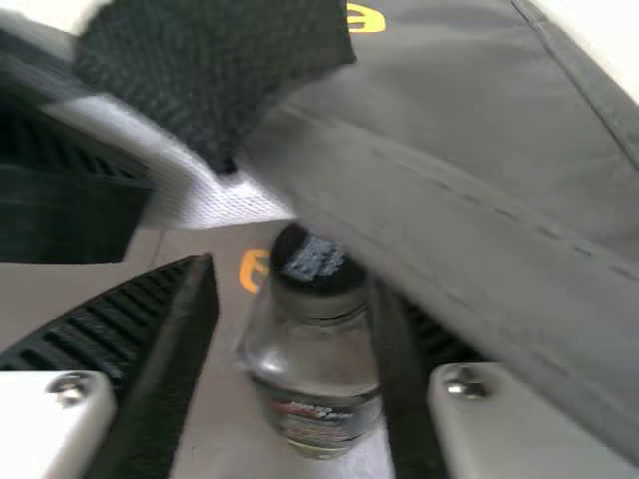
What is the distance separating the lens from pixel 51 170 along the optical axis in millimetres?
74

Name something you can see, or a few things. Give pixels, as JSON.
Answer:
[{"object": "bottle", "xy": [315, 364]}]

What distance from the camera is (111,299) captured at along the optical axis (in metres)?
0.09

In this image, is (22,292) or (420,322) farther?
(22,292)

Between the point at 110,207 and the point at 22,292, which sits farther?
the point at 22,292

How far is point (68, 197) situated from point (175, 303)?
0.03m

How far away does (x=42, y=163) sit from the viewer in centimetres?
7.4

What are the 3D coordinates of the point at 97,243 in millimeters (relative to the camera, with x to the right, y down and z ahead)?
(-50, 1, 87)

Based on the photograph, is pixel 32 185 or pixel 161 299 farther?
pixel 161 299

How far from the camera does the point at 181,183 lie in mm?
97

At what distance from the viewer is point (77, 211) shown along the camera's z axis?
8.1cm

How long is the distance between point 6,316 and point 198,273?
430mm

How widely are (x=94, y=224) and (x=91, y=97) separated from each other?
0.03 m

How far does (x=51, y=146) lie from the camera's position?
0.259ft

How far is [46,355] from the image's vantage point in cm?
7.3

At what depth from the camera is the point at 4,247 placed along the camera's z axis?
2.97 inches

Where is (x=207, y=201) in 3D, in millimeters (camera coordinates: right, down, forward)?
(-29, -10, 102)
